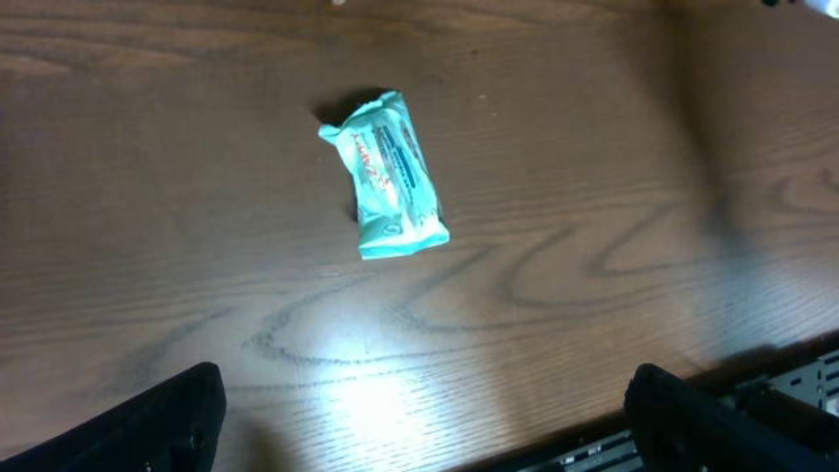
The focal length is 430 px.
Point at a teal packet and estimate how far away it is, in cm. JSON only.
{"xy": [384, 175], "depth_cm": 30.4}
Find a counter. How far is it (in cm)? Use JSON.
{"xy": [631, 156], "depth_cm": 40.6}
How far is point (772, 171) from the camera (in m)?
0.455
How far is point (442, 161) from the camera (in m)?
0.358
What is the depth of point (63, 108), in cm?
28.5
